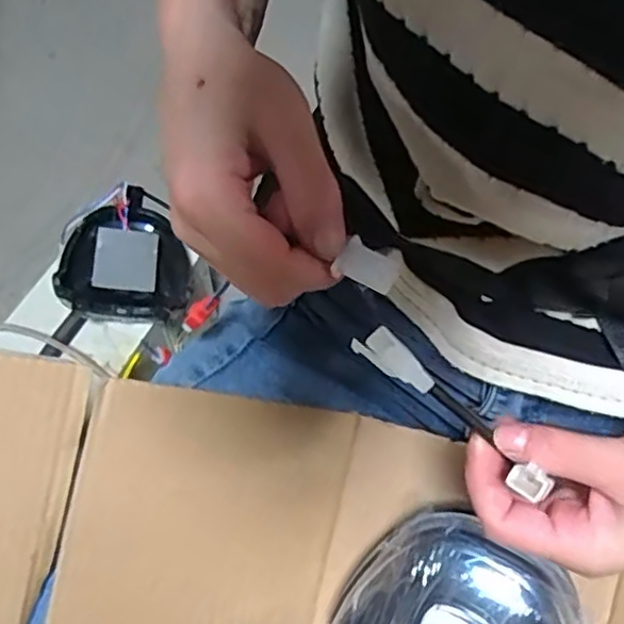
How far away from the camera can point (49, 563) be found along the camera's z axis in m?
0.361

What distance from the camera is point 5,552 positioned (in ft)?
1.139

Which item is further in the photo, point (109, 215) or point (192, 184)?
point (109, 215)

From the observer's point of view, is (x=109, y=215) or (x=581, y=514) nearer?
(x=581, y=514)

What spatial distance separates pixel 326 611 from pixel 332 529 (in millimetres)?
52

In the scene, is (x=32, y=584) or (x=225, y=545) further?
(x=225, y=545)

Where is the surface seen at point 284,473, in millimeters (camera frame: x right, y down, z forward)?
(-16, 98, 409)

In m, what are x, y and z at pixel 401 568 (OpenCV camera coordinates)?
(0.047, 0.133, 0.352)

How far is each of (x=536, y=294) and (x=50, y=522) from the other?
273 mm

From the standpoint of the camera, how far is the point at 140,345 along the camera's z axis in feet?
2.319

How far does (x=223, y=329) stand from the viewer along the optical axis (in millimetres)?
457

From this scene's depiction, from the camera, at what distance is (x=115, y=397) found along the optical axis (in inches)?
14.38

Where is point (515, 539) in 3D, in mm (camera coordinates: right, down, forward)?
(80, 89, 265)

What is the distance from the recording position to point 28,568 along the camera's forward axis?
35.4 cm

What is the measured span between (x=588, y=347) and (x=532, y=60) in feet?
0.553

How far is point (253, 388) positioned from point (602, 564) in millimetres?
229

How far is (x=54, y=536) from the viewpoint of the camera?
359 mm

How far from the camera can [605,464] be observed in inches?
9.87

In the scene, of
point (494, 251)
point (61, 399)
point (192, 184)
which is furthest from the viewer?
point (61, 399)

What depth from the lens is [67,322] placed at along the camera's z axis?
71.0 centimetres

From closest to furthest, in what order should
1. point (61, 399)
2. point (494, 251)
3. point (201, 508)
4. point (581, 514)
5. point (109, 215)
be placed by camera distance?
point (581, 514) → point (494, 251) → point (61, 399) → point (201, 508) → point (109, 215)

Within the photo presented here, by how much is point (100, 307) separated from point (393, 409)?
37.6 centimetres

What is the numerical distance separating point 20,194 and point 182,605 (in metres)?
1.838
